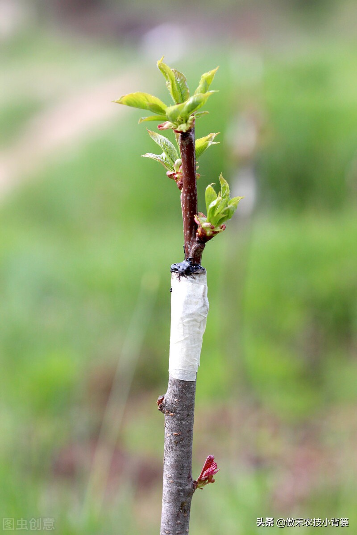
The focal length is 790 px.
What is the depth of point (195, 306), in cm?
46.2
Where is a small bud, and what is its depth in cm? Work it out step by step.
Location: (206, 473)
Edge pixels: (199, 487), (214, 457)
Size in the image = √((214 - 199)² + (487 - 457)²) = 34 px
Real size ≈ 2.1 cm
Depth = focal length × real size / size in the image = 790 × 2.1 / 34 = 48.8 cm
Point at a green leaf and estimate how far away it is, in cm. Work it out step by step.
Location: (143, 102)
Edge pixels: (114, 100), (166, 107)
Size in the image = √((166 - 114)² + (107 - 100)²) = 52 px
Real size ≈ 3.0 cm
Depth = focal length × real size / size in the image = 790 × 3.0 / 52 = 45.6 cm
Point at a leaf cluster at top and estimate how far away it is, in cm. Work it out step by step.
Location: (179, 96)
Edge pixels: (118, 103), (214, 91)
Size in the image = √((214 - 118)² + (103 - 91)²) = 97 px
Real size ≈ 5.6 cm
Depth = focal length × real size / size in the image = 790 × 5.6 / 97 = 45.6 cm
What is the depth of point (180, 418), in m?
0.47
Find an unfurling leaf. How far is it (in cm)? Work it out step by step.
Location: (215, 211)
Edge pixels: (202, 240), (227, 183)
Size in the image = √((227 - 202)² + (240 - 183)²) = 62 px
Real size ≈ 3.7 cm
Depth = focal length × real size / size in the image = 790 × 3.7 / 62 = 47.1 cm
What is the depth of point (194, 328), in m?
0.47
